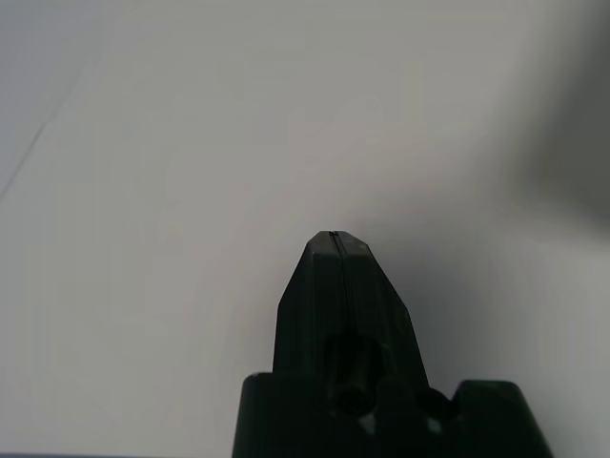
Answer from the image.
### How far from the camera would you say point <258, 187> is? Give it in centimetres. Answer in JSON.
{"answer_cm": 18.1}

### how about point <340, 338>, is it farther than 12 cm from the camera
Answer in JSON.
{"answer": false}

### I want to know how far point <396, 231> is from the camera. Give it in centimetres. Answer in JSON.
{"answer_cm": 14.4}

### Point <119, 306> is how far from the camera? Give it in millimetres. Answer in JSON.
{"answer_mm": 204}

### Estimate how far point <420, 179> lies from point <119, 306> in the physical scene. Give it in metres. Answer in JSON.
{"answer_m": 0.169}

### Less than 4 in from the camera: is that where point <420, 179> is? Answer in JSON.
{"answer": false}

